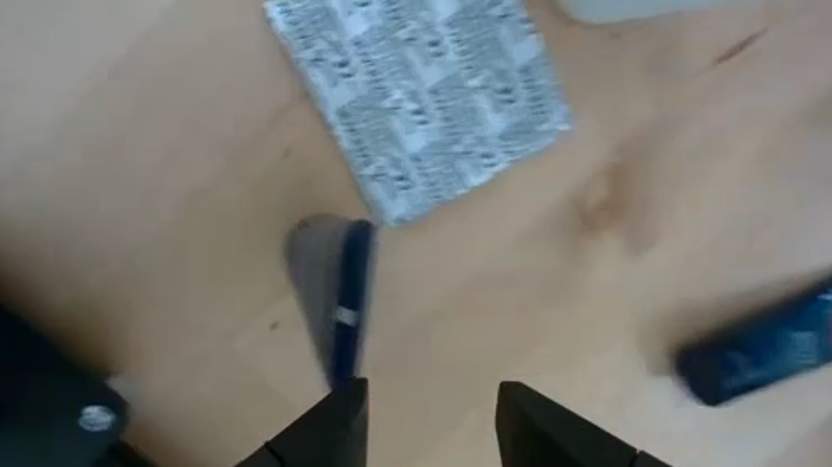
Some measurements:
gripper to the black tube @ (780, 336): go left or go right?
I'm going with right.
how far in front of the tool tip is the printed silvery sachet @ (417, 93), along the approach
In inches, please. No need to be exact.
5 inches in the pointing direction.
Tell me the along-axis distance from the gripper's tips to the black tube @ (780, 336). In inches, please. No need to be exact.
5 inches ahead.
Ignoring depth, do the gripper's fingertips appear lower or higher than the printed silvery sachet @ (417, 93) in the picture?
In the picture, the gripper's fingertips appear lower than the printed silvery sachet @ (417, 93).
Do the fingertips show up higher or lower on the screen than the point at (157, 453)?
In the picture, the fingertips appear higher than the point at (157, 453).
